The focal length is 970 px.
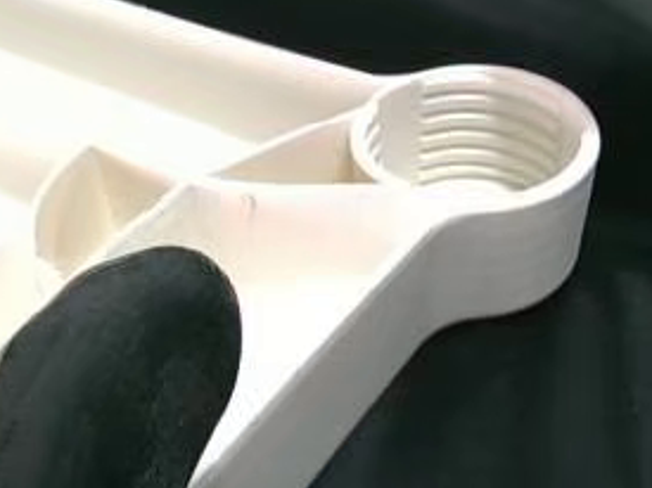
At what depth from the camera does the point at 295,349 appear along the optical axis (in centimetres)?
17.8

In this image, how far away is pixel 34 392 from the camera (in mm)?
69

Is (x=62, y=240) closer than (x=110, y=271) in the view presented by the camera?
No

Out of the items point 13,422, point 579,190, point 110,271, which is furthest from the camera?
point 579,190

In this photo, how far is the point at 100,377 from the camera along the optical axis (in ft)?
0.238

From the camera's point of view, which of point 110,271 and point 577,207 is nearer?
point 110,271

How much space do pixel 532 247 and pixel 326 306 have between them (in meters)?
0.046

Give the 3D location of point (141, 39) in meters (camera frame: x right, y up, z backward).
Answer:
(-0.047, 0.052, -0.249)

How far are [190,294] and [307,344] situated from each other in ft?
0.256

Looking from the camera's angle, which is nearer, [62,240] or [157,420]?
[157,420]

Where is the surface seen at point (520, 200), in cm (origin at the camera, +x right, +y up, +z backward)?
(4.0, 0.9, -19.5)

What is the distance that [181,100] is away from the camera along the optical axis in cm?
24.7

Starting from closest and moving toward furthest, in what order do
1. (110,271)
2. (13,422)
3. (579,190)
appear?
(13,422)
(110,271)
(579,190)

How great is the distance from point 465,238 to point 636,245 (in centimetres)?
5.6

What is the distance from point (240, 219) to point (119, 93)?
0.079m

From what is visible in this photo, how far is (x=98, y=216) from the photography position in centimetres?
21.7

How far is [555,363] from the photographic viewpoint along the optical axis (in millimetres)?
201

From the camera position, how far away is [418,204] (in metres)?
0.193

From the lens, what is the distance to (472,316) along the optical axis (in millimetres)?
208

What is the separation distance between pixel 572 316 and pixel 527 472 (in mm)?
42

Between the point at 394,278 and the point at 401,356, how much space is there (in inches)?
0.91

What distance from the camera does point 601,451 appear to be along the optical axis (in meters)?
0.187

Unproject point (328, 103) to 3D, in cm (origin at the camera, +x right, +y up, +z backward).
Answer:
(0.1, 3.3, -22.5)
